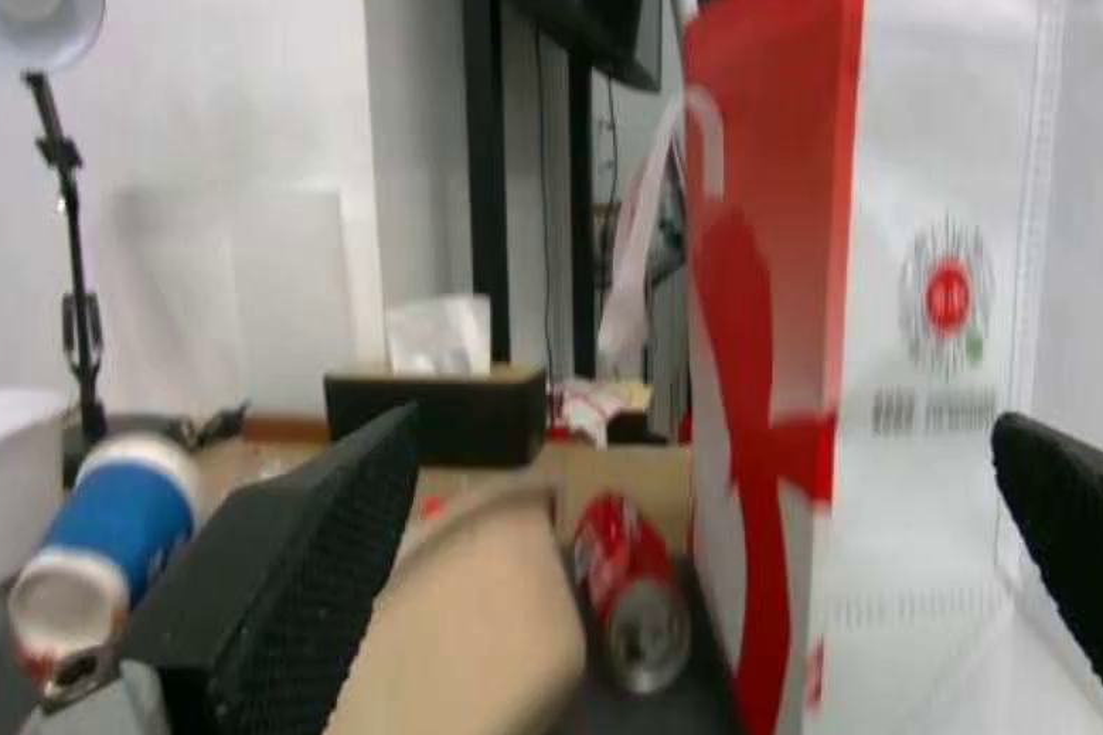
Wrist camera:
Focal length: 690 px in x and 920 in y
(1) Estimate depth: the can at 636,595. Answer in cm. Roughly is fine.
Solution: 41 cm.
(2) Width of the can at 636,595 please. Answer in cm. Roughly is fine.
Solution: Just about 5 cm.
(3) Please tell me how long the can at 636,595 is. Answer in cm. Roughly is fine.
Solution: Looks like 13 cm.
